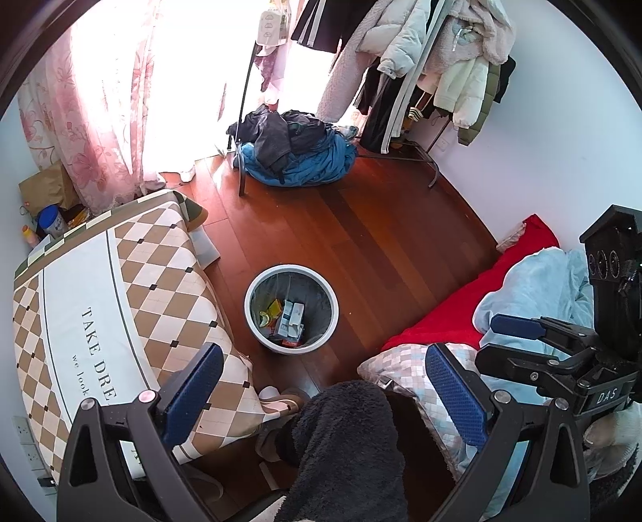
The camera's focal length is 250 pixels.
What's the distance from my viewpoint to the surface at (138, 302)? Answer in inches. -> Approx. 14.5 in
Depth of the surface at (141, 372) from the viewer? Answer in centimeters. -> Approx. 31.5 cm
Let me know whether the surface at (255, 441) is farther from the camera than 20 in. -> Yes
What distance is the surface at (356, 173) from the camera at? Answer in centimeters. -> Approx. 144.6 cm
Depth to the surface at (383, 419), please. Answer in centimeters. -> Approx. 35.0 cm
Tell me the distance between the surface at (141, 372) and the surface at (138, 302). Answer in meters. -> Approx. 0.132 m
